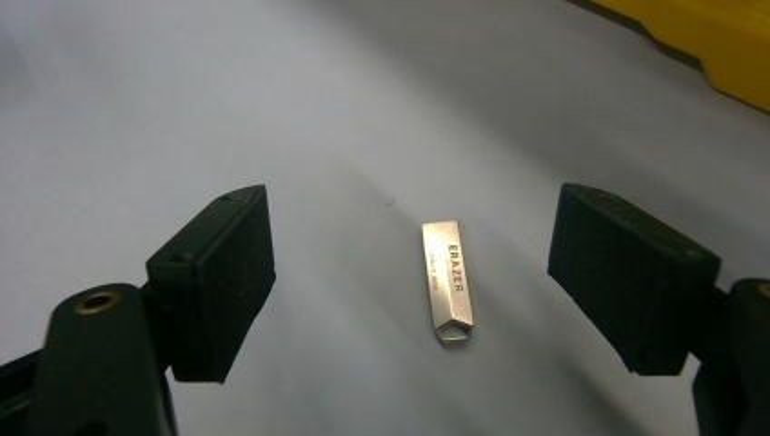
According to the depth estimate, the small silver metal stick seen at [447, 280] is 12.2 centimetres from the camera.
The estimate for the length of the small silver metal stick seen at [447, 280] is 3.8 centimetres.
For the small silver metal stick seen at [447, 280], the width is 1.1 centimetres.
